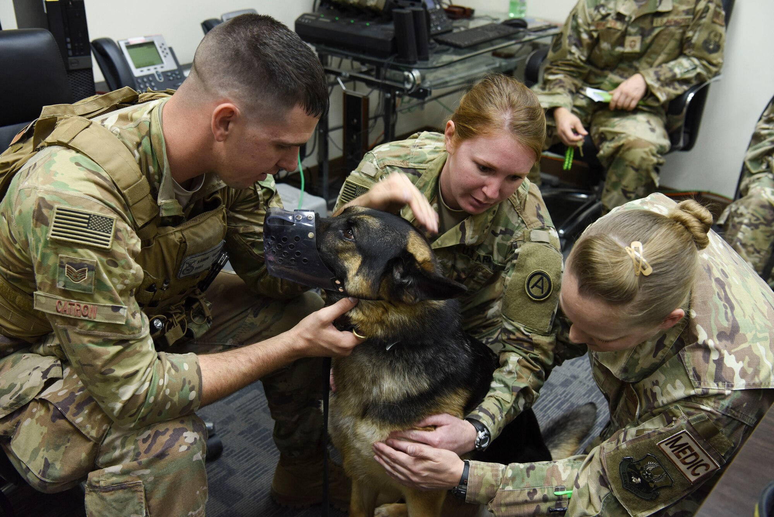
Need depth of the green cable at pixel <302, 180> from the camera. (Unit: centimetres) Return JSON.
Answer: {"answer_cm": 256.9}
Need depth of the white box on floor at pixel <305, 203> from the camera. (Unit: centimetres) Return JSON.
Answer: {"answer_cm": 265.2}
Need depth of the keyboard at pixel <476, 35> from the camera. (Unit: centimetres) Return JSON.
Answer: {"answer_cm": 313.4}
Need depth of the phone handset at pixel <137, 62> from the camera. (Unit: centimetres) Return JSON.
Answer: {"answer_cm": 251.4}
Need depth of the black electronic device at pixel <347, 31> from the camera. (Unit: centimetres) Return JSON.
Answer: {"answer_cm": 290.8}
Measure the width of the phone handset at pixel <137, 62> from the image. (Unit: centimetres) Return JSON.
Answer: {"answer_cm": 16.4}
